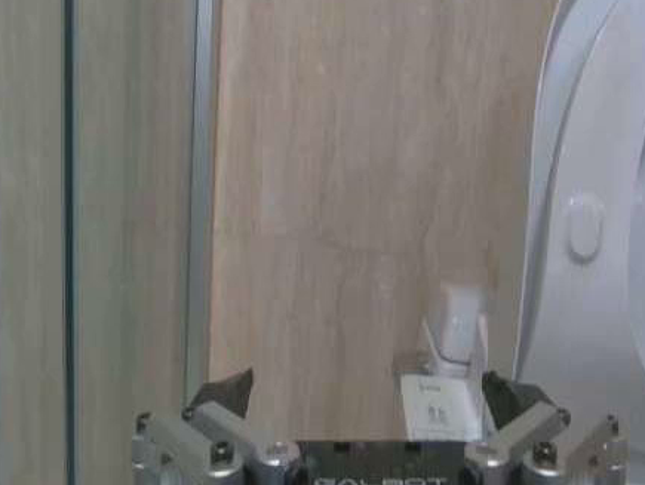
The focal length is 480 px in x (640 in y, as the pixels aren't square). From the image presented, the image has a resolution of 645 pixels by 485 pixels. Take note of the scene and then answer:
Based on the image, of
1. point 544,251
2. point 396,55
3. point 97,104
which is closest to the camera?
point 544,251

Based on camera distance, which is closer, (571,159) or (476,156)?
(571,159)

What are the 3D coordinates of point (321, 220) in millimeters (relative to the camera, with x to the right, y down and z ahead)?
(-3, -26, 714)

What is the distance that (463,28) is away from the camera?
0.678m

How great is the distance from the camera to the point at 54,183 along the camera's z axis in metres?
0.441

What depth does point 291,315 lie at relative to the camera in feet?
2.485

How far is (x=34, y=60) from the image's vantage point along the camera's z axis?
1.250 feet

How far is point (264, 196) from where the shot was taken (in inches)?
27.78

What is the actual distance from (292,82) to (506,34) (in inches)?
12.42

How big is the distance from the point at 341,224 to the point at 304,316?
12.8 centimetres

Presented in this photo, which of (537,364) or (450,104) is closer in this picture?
(537,364)

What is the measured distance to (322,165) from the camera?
2.273 feet

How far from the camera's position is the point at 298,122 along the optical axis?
0.688m

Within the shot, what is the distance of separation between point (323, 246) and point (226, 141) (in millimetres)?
185

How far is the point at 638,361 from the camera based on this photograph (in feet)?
1.251

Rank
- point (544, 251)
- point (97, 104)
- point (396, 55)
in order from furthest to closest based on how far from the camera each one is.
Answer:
1. point (396, 55)
2. point (97, 104)
3. point (544, 251)

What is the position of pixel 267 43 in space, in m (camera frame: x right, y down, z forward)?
(-0.078, -0.211, 0.679)

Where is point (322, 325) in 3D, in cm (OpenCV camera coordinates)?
(-0.1, 9.4, 74.3)

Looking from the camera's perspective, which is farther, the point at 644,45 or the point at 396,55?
the point at 396,55

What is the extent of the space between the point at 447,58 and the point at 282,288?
357mm

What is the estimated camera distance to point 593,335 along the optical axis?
0.378 m

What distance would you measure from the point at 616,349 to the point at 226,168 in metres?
0.528

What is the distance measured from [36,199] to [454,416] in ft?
1.548
